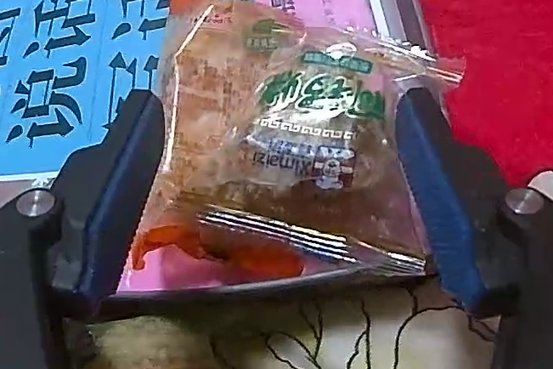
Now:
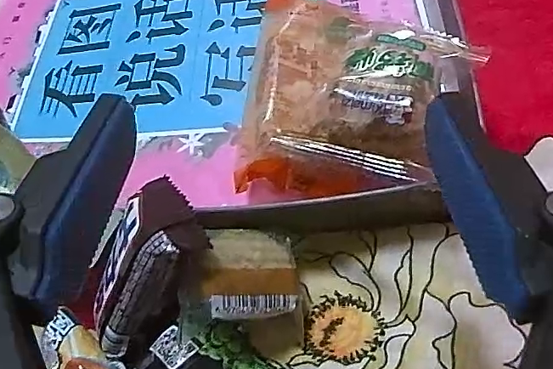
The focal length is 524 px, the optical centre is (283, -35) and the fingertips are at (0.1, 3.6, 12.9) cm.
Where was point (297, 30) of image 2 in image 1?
[205, 42]
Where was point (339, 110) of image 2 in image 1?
[251, 169]
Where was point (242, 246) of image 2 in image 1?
[142, 343]
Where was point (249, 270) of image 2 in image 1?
out of view
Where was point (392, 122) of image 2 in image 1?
[325, 187]
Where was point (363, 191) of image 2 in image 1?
[295, 275]
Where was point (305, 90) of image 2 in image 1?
[215, 126]
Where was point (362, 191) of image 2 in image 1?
[294, 275]
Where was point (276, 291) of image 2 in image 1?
out of view
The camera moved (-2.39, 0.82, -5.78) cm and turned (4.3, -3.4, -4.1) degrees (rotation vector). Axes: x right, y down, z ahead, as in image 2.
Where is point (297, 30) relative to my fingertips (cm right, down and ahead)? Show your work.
In image 1: (205, 42)
Lens distortion: small
With the camera's turn undone = (205, 42) rotated by (-4.3, 3.4, 4.1) degrees = (229, 77)
Parallax in x = 229 - 297 = -68 px
Pixels from centre = 229 - 283 = -54 px
Depth = (focal length * move right - pixels from centre * move ahead) / parallax = (524 * (-2.39) - (-54) * (-5.78)) / (-68) = (-1252.36 - 312.12) / (-68) = -1564.48 / (-68) = 23.0 cm
Right of the camera = (x - centre x) * depth / focal length = (297 - 283) * 23.0 / 524 = 0.6 cm
Down from the camera = (y - centre y) * depth / focal length = (30 - (-35)) * 23.0 / 524 = 2.9 cm
From the fingertips = (right, down, depth) - fingertips = (0.6, 2.9, 23.0) - (0.1, 3.6, 12.9) = (0.5, -0.7, 10.1) cm
Is that point where the fingertips would close? no
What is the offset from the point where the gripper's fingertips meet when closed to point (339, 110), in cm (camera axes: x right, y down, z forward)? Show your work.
In image 1: (251, 169)
Lens distortion: large, but it has little effect on this depth
With the camera's turn undone = (251, 169) rotated by (-4.3, 3.4, 4.1) degrees = (265, 213)
Parallax in y = 213 - 110 = 103 px
Pixels from centre = 213 - (-35) = 248 px
Depth = (focal length * move down - pixels from centre * move ahead) / parallax = (524 * 0.82 - 248 * (-5.78)) / 103 = (429.68 - (-1433.44)) / 103 = 1863.12 / 103 = 18.1 cm
Right of the camera ~ 2.0 cm
Down from the camera ~ 5.2 cm
From the fingertips = (right, down, depth) - fingertips = (2.0, 5.2, 18.1) - (0.1, 3.6, 12.9) = (1.9, 1.6, 5.2) cm
Is that point where the fingertips would close? no
